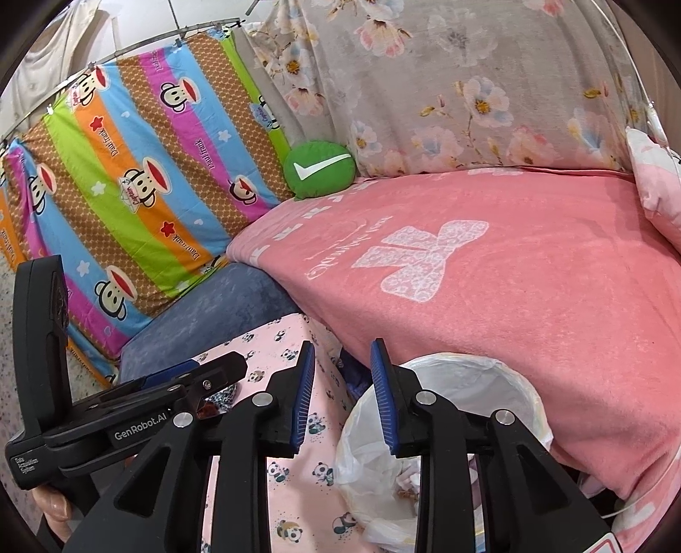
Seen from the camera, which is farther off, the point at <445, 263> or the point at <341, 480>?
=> The point at <445, 263>
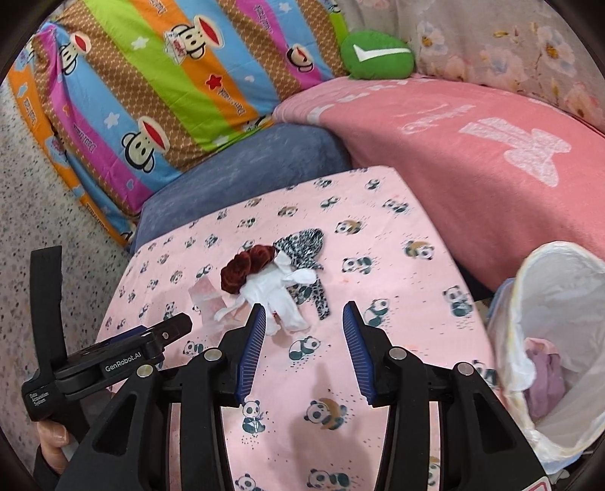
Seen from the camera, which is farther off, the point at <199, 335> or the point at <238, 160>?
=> The point at <238, 160>
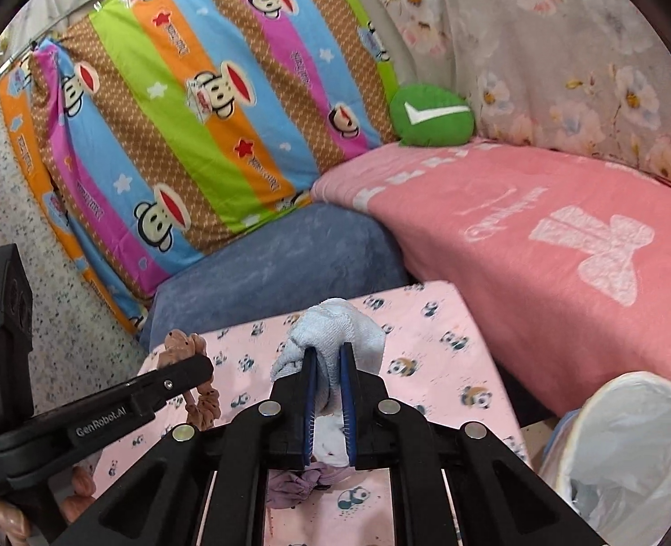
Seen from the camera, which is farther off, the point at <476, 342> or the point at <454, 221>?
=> The point at <454, 221>
